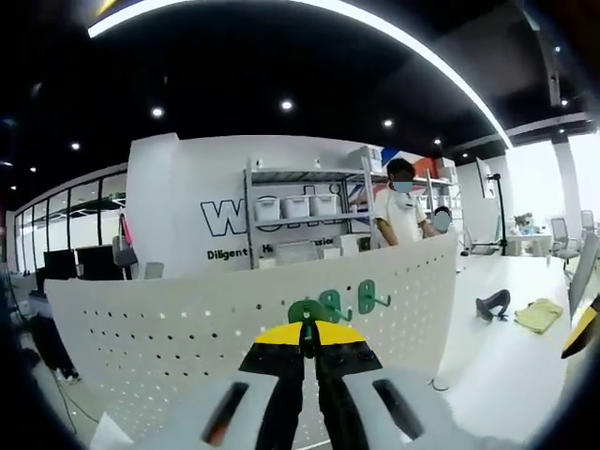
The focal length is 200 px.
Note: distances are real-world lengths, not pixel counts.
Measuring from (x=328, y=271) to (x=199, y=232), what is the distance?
2.498 meters

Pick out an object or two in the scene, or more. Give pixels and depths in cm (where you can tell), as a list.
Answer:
- table (506, 366)
- white pegboard mounting plate (169, 319): 14.9 cm
- person (401, 211): 148.3 cm

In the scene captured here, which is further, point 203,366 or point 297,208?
point 297,208

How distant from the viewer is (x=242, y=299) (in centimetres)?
17.7

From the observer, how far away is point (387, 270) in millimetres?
238

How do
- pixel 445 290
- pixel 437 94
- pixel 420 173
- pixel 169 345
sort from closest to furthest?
pixel 169 345
pixel 445 290
pixel 437 94
pixel 420 173

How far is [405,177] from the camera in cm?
149.0

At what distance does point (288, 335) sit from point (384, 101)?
318.9 cm

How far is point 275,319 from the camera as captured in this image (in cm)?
18.7

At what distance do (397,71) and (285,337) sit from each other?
2858 mm

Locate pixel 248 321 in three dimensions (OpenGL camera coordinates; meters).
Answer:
(-0.056, -0.092, -0.178)

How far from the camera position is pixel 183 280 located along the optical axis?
0.158 metres

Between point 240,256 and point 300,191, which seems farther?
point 300,191

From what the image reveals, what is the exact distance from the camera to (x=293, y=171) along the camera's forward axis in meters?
2.184

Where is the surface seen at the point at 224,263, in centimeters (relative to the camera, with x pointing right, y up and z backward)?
(-105.3, -44.8, -241.5)

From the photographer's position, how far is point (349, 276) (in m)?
0.217

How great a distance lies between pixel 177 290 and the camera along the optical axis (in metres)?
0.155

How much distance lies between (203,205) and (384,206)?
6.945 feet
